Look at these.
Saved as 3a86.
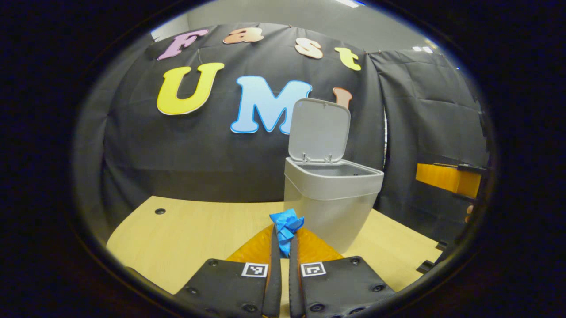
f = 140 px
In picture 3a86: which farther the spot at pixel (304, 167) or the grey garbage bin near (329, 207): spot at pixel (304, 167)
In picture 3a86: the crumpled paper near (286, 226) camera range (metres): 0.127
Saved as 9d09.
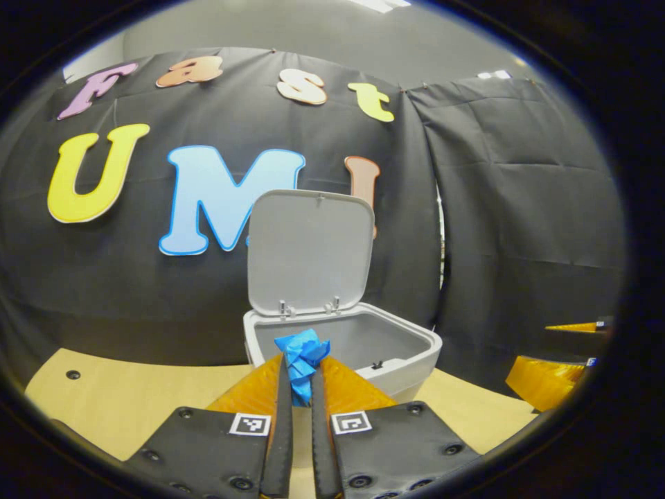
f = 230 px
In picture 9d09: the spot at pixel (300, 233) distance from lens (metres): 0.338
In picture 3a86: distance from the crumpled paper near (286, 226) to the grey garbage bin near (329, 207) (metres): 0.149
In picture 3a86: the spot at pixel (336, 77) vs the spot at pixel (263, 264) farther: spot at pixel (336, 77)
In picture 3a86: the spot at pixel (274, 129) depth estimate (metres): 0.687
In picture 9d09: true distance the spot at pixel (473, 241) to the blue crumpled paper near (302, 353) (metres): 0.938
